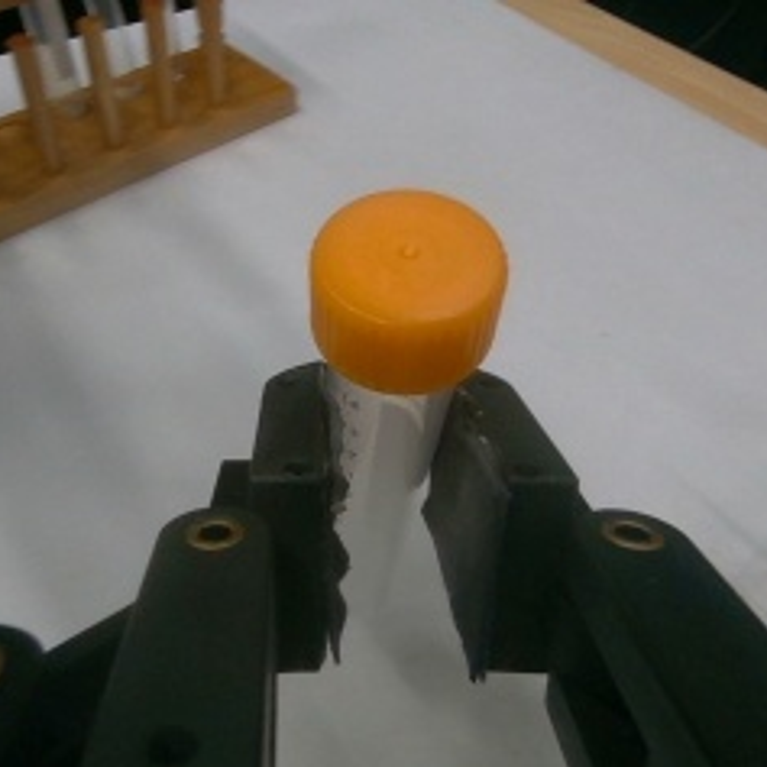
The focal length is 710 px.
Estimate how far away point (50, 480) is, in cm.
23.2
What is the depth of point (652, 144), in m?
0.371
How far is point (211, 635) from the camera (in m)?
0.056
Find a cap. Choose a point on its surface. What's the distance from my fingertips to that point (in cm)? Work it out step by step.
Where the fingertips would meet: pixel (368, 428), depth ≈ 11.2 cm
Cap: pixel (406, 260), depth ≈ 5.8 cm
Ahead = object depth - fingertip depth = 5.8 - 11.2 = -5.4 cm
Right of the fingertips ≈ -0.1 cm
Down from the fingertips ≈ -1.7 cm
Total distance = √(ahead² + right² + down²) = √((-5.4)² + (-0.1)² + (-1.7)²) = 5.7 cm
